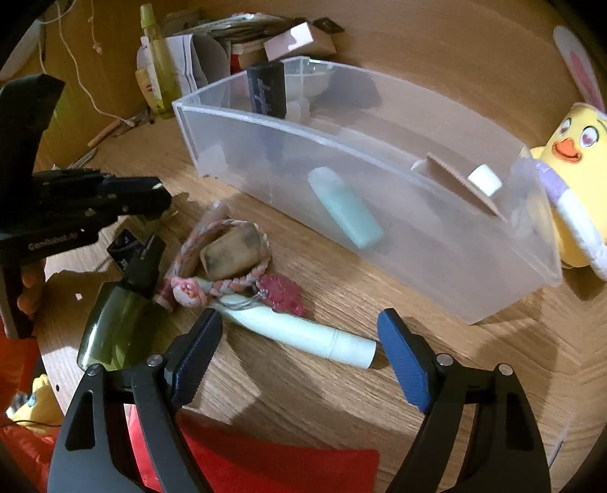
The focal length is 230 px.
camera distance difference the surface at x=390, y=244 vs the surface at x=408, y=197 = 3.0 centimeters
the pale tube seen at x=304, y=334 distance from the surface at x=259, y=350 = 2.9 centimeters
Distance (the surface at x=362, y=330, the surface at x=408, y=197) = 7.5 centimeters
